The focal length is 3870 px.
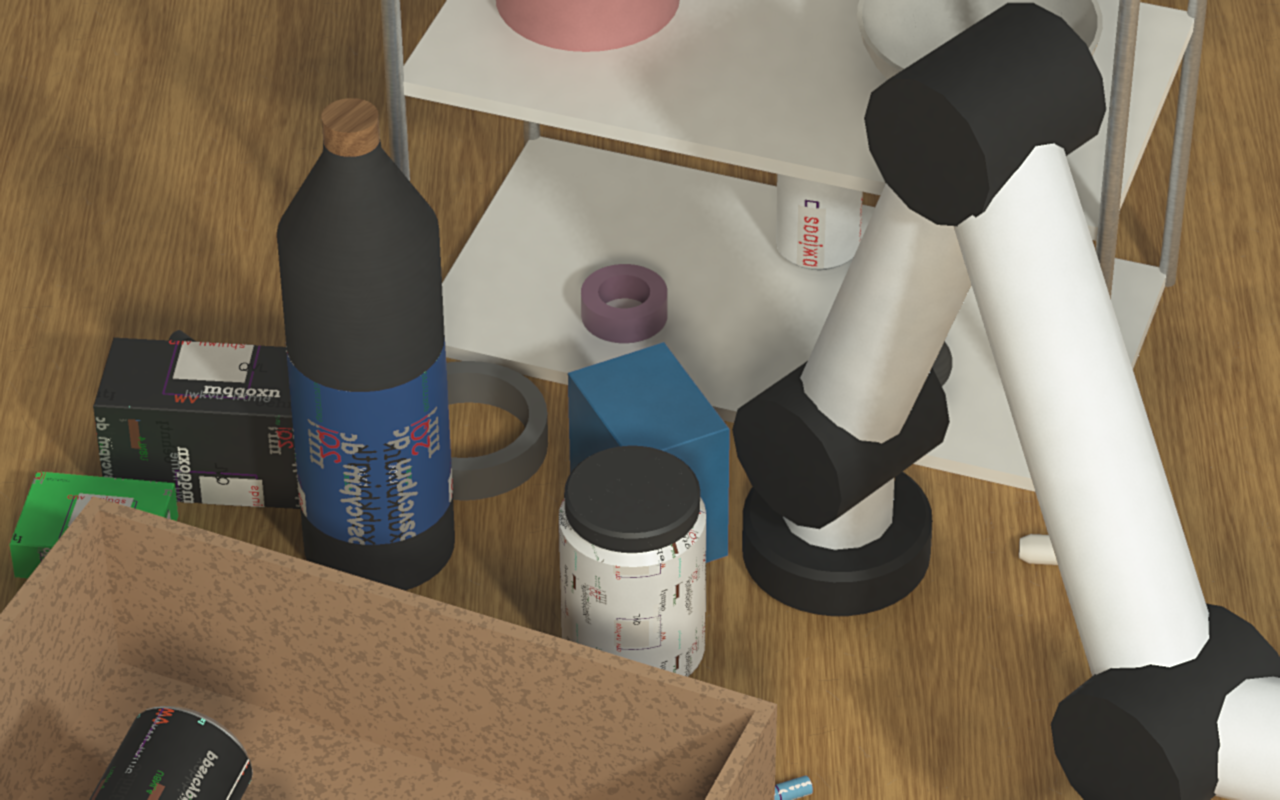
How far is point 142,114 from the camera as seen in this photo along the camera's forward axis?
255.7 centimetres

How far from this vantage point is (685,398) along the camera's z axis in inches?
86.30

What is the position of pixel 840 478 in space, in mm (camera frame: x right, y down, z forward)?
(110, 43, 2121)

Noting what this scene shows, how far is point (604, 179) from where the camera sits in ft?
8.161

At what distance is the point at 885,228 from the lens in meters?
2.006

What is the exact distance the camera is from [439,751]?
210.8 cm

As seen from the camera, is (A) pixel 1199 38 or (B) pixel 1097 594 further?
(A) pixel 1199 38

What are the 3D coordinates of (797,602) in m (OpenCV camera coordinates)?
(0.089, 0.115, 2.197)

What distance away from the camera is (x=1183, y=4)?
8.672 feet

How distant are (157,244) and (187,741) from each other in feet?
1.999

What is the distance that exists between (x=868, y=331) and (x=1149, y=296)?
0.392 metres

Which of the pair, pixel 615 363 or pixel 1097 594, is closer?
pixel 1097 594

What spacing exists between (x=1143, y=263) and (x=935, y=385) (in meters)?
0.323

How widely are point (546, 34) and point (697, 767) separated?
47.4 centimetres

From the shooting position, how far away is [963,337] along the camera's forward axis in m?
2.369

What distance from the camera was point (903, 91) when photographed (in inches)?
75.41

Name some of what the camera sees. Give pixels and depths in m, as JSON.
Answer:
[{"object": "jar", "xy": [634, 558], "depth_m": 2.084}]

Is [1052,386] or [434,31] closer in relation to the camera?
[1052,386]
